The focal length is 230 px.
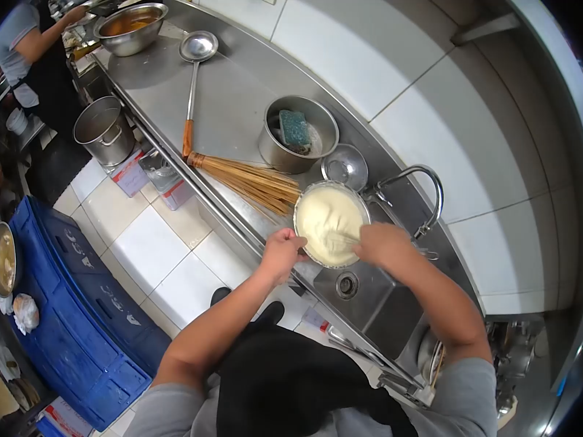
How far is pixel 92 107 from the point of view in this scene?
1.894 feet

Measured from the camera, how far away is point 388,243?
340 millimetres

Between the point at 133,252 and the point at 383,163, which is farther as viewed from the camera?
the point at 133,252

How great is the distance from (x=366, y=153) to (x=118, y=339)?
3.578ft

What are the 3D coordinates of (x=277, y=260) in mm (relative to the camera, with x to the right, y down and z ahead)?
(-26, 77, 408)

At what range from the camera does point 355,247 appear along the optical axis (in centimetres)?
43.4

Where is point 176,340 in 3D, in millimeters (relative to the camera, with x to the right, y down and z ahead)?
(-186, 200, 293)

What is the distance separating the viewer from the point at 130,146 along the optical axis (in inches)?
33.43

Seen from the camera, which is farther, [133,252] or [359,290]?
[133,252]

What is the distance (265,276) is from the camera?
1.284 ft

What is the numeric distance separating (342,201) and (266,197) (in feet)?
0.633

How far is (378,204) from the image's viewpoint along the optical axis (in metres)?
0.697

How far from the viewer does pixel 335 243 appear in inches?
21.58

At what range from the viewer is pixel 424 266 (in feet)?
0.996

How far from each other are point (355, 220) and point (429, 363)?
1.864 ft

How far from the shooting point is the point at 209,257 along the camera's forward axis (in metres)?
1.217

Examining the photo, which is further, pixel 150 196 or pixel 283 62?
pixel 150 196

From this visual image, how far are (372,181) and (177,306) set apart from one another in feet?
3.942

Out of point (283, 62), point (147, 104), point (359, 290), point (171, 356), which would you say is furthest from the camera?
point (359, 290)

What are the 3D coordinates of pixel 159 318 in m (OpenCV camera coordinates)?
(-0.773, 0.588, 1.058)

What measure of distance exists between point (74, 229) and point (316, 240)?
4.330ft

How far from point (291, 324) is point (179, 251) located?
0.825 metres

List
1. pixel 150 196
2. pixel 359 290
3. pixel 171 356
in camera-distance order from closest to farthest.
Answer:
pixel 171 356, pixel 359 290, pixel 150 196
